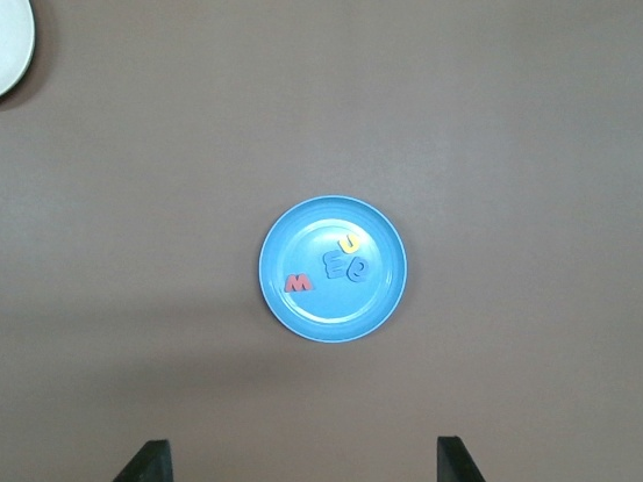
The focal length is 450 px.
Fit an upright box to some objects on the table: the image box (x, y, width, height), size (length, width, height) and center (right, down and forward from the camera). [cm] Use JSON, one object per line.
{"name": "blue plate", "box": [259, 196, 148, 147], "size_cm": [19.2, 19.1, 1.9], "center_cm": [1.6, 4.0, 61.3]}

